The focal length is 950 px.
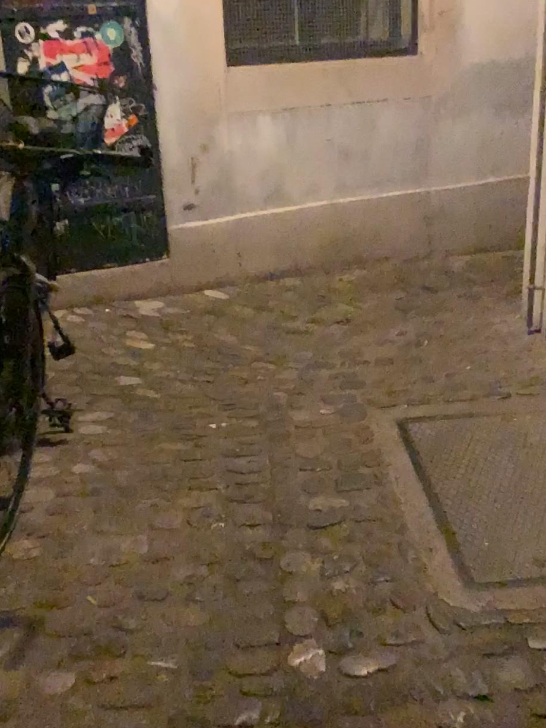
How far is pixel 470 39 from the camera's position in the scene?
4657 millimetres

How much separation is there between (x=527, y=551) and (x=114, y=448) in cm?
125

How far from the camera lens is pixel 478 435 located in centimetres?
279

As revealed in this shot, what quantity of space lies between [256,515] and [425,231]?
8.59ft

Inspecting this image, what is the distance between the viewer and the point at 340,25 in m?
4.41

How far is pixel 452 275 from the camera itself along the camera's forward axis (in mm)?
4524

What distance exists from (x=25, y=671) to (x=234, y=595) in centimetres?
49

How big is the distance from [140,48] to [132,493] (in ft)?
6.58

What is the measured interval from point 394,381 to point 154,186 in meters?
1.44

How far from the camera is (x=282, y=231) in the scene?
14.5ft

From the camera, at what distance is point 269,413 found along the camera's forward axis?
3063 mm

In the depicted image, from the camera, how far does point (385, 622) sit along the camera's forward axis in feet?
6.74

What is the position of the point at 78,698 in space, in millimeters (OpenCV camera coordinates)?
(-382, 657, 1861)

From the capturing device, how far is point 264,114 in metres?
4.25

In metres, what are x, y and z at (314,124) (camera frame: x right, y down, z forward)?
(0.19, -1.10, 4.38)

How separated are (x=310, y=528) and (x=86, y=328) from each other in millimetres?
1685

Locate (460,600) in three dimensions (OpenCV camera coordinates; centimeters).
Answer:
(42, 53, 210)

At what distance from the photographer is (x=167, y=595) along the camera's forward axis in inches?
85.8
